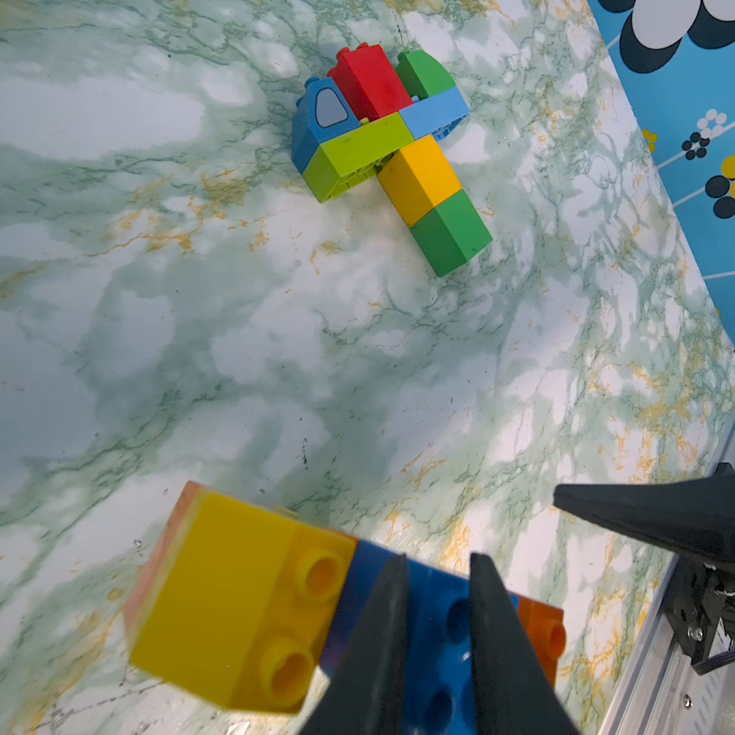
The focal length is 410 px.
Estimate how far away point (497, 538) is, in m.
0.28
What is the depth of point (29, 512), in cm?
15.5
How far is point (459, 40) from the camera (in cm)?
35.2
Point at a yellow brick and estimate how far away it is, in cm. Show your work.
Position in the image: (420, 179)
Edges: (389, 197), (447, 161)
Span in pixels = √((447 - 389)² + (197 - 161)²) = 68 px
Physical span ≈ 4.3 cm
Depth = focal length · physical span / span in pixels = 410 · 4.3 / 68 = 25.9 cm
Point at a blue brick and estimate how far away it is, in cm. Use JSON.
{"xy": [437, 113], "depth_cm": 27.3}
